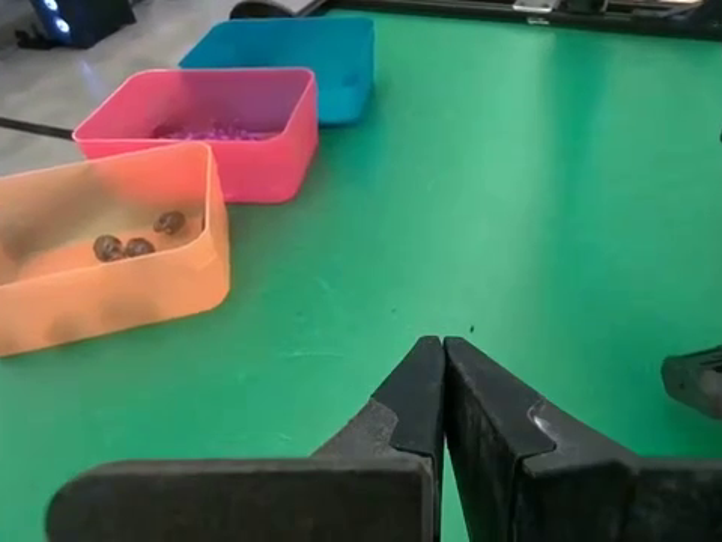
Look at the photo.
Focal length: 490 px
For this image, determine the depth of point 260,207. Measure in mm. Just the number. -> 433
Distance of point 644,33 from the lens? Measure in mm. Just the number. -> 588
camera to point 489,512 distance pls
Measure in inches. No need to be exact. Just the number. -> 3
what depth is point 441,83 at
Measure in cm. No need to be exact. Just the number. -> 56
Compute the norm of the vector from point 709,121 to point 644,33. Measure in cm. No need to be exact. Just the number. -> 21
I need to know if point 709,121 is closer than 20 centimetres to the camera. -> No
